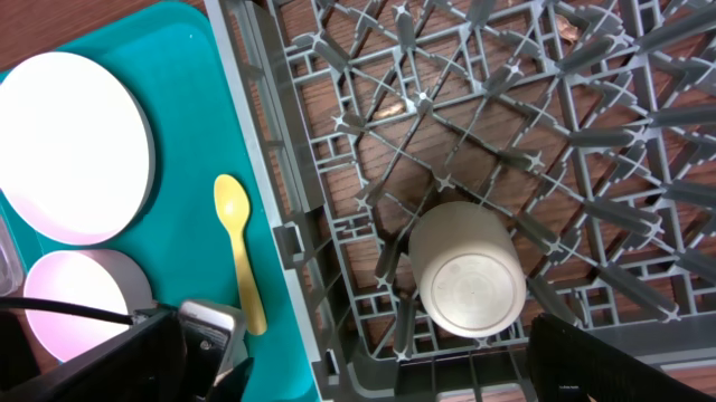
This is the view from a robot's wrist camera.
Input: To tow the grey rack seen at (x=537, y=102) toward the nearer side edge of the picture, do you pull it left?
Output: no
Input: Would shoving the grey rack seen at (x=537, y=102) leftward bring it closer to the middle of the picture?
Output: yes
